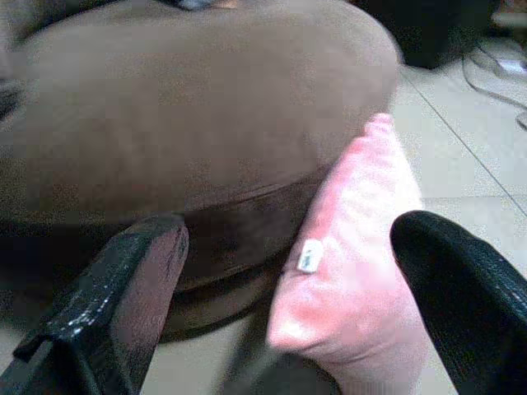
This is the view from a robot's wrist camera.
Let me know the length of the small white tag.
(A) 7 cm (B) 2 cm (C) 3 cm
(C) 3 cm
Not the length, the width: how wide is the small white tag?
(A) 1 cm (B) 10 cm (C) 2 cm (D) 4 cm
(C) 2 cm
